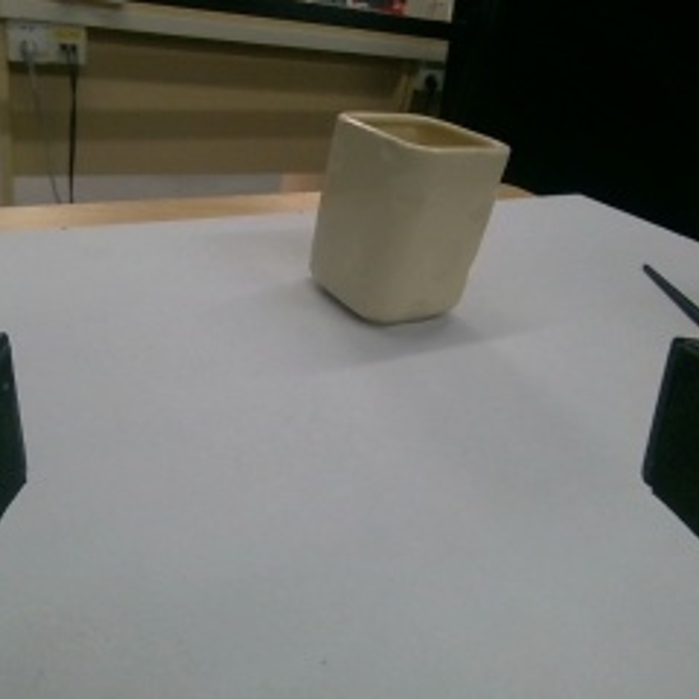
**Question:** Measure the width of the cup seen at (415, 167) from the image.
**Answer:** It measures about 3.8 in.

